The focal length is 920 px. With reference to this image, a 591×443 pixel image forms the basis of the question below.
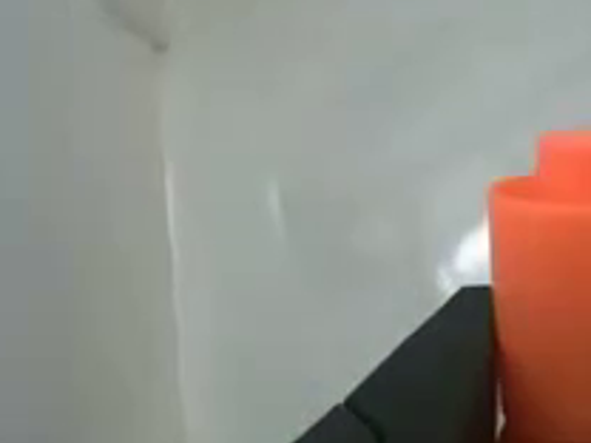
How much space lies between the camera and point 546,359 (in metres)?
0.08

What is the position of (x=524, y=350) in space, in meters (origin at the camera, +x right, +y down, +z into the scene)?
(0.022, 0.012, 0.085)

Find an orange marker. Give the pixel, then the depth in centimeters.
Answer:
(583, 293), 8.1 centimeters

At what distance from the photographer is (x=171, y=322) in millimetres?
149

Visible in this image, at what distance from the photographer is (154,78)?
0.16 m

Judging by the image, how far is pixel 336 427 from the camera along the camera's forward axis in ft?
0.24

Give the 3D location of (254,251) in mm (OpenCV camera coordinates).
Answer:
(-6, 4, 148)

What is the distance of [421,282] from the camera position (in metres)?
0.14

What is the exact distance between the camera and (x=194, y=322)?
0.15 meters

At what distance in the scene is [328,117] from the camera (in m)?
0.15

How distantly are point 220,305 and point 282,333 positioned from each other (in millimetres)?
10

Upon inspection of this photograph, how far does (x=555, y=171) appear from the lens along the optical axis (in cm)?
8.7

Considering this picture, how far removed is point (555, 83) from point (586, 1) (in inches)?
0.61

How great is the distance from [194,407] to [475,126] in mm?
62
